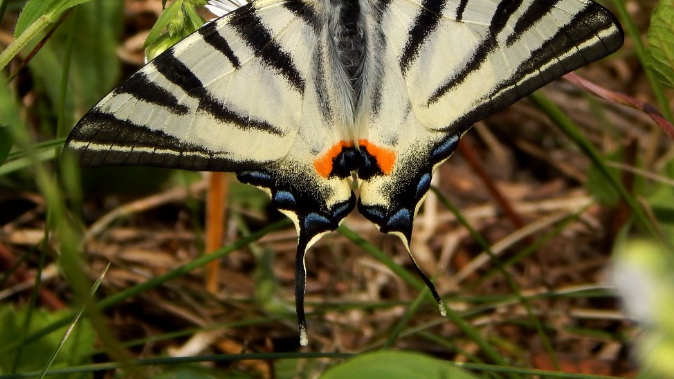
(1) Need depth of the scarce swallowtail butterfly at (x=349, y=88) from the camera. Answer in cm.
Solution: approximately 15.3 cm
